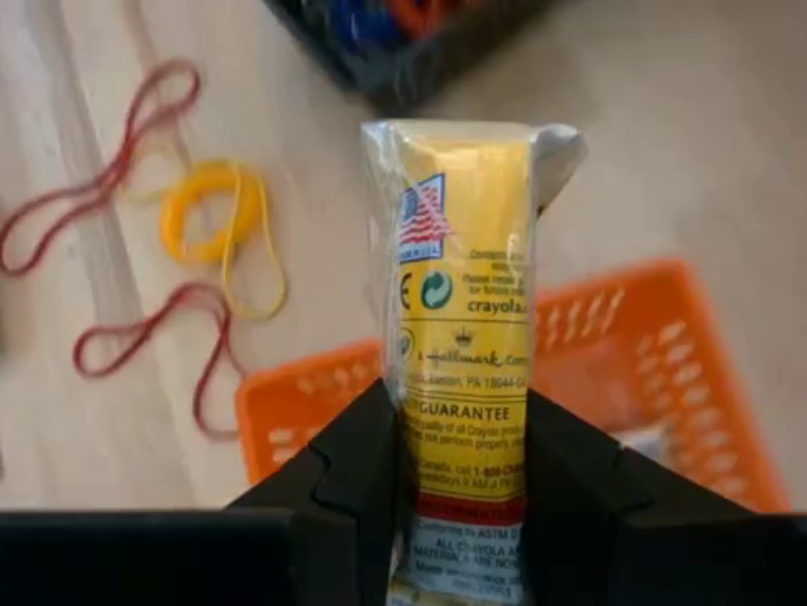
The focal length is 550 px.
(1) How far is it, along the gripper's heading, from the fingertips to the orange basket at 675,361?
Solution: 68 millimetres
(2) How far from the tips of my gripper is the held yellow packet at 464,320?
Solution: 33 millimetres
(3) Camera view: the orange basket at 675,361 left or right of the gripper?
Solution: right
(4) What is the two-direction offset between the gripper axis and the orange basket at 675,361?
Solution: 85 millimetres right; 26 millimetres down
